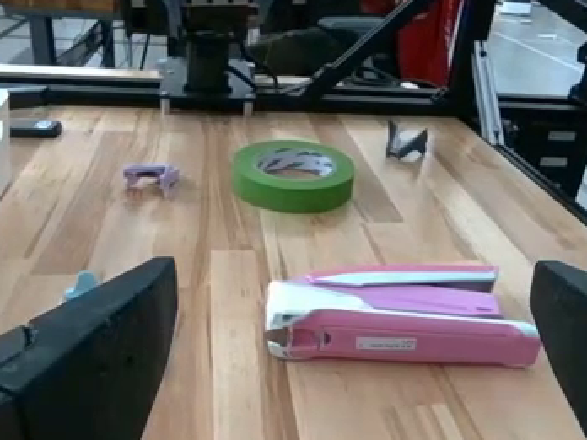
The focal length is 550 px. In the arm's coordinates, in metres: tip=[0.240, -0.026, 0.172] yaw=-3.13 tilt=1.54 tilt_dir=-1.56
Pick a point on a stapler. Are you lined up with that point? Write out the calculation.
Stapler: at (412, 312)
Going straight down, the gripper lands: below the picture
Gap right in the picture ≈ 0.059 m
Gap up in the picture ≈ 0.193 m
Picture right, in the arm's axes = (cos(yaw), sin(yaw)) = (cos(-3.13), sin(-3.13)) = (-1.000, -0.012)
Picture up, in the arm's axes = (-sin(yaw), cos(yaw)) = (0.012, -1.000)
Move = gap right · picture right + gap up · picture up = 0.059 · (-1.000, -0.012) + 0.193 · (0.012, -1.000) = (-0.057, -0.194) m
Goal = tip + move = (0.240, -0.026) + (-0.057, -0.194) = (0.183, -0.220) m
Length of the move = √((-0.057)² + (-0.194)²) = 0.202 m
Lined up (within 0.02 m)? 0.202 ≥ 0.02, so no
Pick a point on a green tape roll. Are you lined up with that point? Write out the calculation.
Green tape roll: at (287, 194)
Going straight down, the gripper lands: below the picture
Gap right in the picture ≈ -0.026 m
Gap up in the picture ≈ 0.374 m
Picture right, in the arm's axes = (cos(yaw), sin(yaw)) = (cos(-3.13), sin(-3.13)) = (-1.000, -0.012)
Picture up, in the arm's axes = (-sin(yaw), cos(yaw)) = (0.012, -1.000)
Move = gap right · picture right + gap up · picture up = -0.026 · (-1.000, -0.012) + 0.374 · (0.012, -1.000) = (0.030, -0.374) m
Goal = tip + move = (0.240, -0.026) + (0.030, -0.374) = (0.270, -0.400) m
Length of the move = √(0.030² + (-0.374)²) = 0.375 m
Lined up (within 0.02 m)? 0.375 ≥ 0.02, so no
